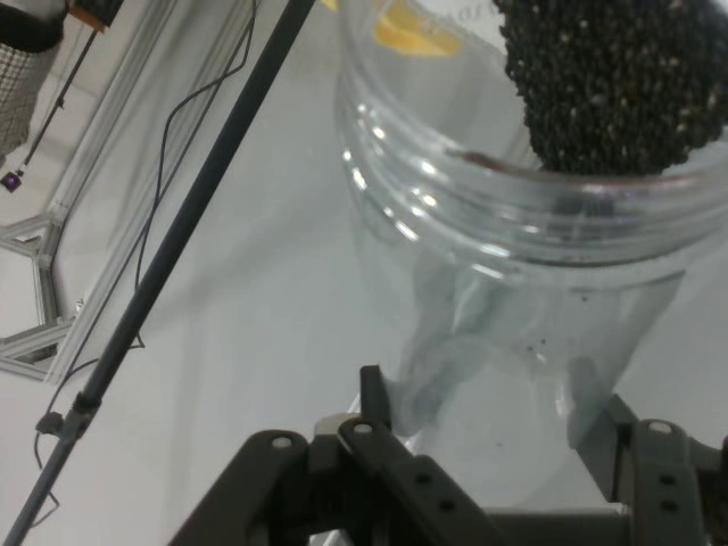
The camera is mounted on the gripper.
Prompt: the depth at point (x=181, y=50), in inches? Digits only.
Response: 94.8

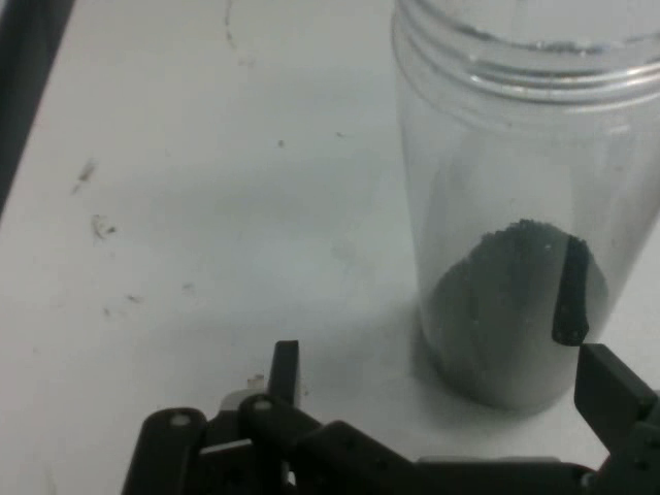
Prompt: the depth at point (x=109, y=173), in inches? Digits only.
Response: 12.9

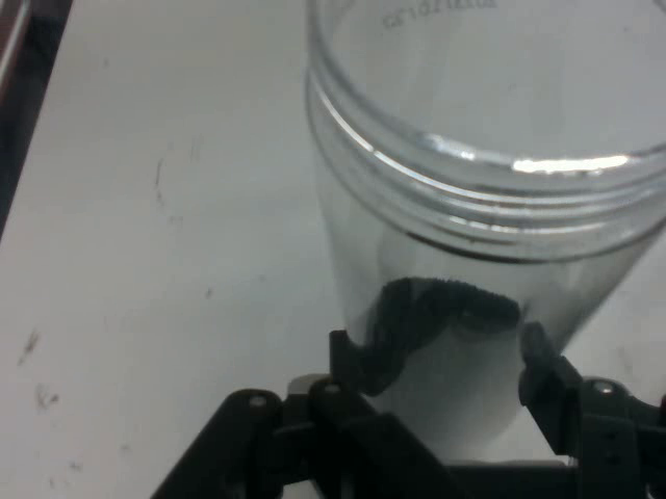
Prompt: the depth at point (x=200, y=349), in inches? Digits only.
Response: 12.9

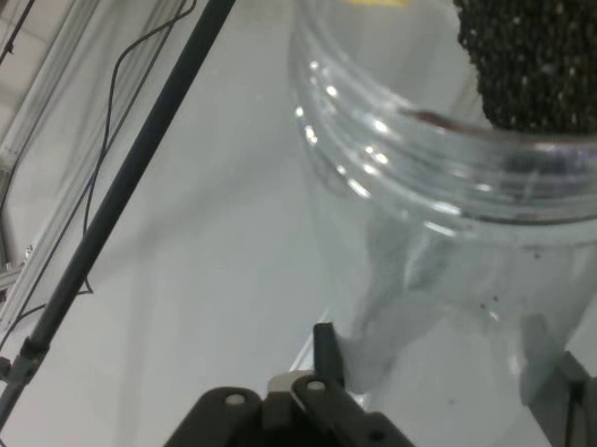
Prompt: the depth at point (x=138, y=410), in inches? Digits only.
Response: 52.4

